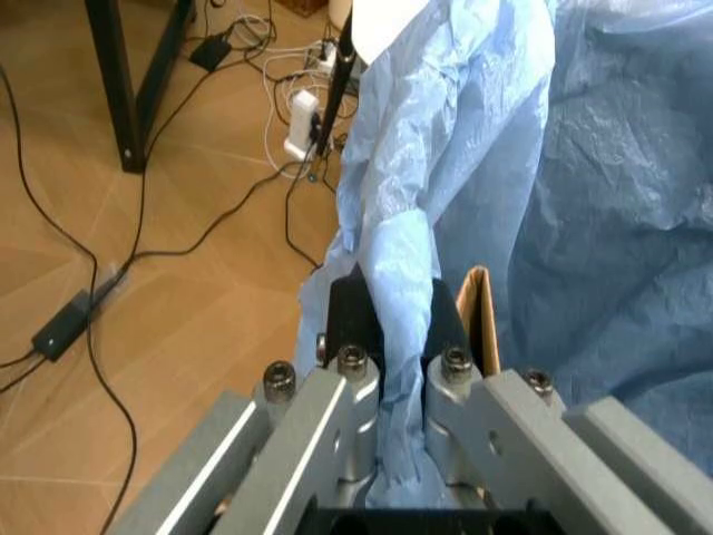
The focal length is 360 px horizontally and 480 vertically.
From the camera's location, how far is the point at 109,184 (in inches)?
40.78

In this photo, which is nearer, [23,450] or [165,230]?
[23,450]

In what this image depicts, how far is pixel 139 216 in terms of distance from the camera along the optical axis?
1.01 metres

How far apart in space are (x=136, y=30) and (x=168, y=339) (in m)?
1.06

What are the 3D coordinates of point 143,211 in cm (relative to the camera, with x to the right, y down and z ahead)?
(-60.8, -12.7, 102.2)

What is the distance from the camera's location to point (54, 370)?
0.78m

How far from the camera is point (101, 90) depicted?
3.923ft

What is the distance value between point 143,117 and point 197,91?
250 mm

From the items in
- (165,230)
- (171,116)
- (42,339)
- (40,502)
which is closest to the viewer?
(40,502)

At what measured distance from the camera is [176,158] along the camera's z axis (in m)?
1.15

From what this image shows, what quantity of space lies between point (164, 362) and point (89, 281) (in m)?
0.26

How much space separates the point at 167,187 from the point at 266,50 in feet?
2.39

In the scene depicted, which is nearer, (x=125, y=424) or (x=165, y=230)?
(x=125, y=424)

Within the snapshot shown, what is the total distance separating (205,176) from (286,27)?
847 mm

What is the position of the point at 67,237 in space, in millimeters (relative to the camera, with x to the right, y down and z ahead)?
(-750, -63, 927)

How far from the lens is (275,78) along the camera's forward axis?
1.48m

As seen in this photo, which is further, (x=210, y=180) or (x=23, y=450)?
(x=210, y=180)

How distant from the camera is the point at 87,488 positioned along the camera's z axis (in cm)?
70.1

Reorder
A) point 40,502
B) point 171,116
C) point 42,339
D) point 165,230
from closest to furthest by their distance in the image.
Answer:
point 40,502 → point 42,339 → point 165,230 → point 171,116

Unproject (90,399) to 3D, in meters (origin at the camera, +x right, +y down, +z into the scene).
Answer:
(-0.573, 0.209, 0.772)

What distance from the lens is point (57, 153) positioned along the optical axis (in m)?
1.04

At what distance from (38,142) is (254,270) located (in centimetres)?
69.5

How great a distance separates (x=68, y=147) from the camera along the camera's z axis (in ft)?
3.47
